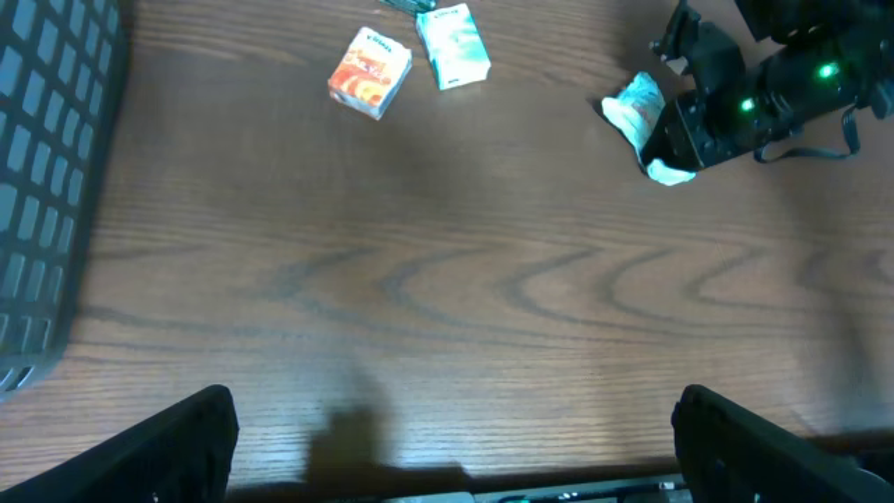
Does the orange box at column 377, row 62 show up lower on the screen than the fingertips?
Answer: nope
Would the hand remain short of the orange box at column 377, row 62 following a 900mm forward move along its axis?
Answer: nope
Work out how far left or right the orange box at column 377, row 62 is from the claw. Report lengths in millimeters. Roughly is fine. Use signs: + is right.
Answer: -67
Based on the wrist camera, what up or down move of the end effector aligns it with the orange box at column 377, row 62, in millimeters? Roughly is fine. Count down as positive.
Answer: -46
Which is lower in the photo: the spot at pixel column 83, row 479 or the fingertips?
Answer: the spot at pixel column 83, row 479
